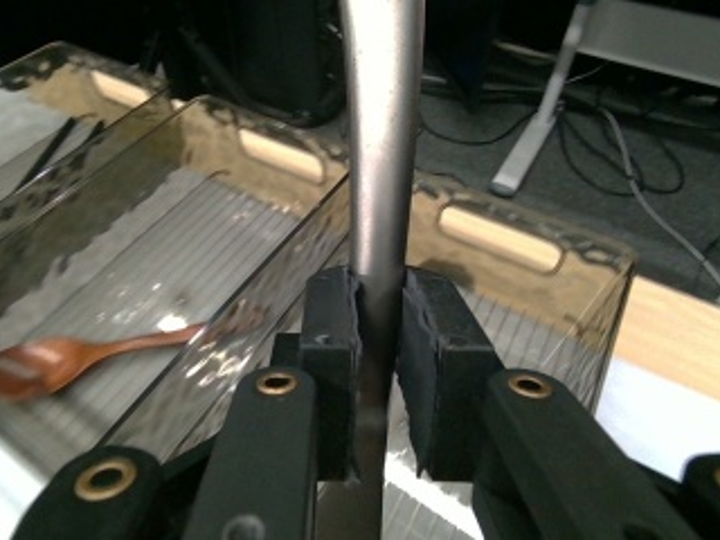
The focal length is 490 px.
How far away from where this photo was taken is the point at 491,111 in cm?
165.6

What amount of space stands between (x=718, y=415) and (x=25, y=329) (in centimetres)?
45.7

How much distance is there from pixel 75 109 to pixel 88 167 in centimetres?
17.8

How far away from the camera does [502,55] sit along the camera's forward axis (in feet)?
6.191

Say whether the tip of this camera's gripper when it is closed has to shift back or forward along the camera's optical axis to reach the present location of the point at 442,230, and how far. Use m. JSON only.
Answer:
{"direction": "forward", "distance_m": 0.241}

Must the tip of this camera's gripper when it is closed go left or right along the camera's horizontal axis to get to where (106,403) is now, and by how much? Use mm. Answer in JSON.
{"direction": "left", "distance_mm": 161}

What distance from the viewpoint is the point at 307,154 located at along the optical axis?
367 millimetres

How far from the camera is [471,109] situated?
1.635m

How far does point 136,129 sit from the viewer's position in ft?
1.233

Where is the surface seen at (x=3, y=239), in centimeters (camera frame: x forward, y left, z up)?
(30.9, 23.8, 2.0)

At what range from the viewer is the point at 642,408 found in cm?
31.2

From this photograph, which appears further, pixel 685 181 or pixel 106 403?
pixel 685 181

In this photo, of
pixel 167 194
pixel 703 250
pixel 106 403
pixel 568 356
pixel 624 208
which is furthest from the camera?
pixel 624 208

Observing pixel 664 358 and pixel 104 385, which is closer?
pixel 104 385

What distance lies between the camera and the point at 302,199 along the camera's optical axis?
39.5 centimetres

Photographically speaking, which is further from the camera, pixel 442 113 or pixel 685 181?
pixel 442 113

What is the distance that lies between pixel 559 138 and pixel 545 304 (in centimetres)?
140.1

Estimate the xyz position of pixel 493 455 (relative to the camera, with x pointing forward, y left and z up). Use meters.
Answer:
(0.069, -0.018, -0.026)

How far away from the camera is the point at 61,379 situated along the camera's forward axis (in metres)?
0.294

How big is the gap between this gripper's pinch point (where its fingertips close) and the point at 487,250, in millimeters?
248

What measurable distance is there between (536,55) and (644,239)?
0.886 m

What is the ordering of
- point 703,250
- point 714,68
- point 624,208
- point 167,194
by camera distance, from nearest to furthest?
point 167,194 < point 703,250 < point 624,208 < point 714,68

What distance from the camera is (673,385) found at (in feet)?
1.058

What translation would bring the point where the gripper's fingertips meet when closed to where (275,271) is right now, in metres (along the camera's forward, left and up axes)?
(0.174, 0.051, 0.006)

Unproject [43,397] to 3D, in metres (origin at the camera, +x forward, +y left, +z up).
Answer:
(0.297, 0.202, -0.081)

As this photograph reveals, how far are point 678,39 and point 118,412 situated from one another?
5.810 feet

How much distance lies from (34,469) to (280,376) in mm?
288
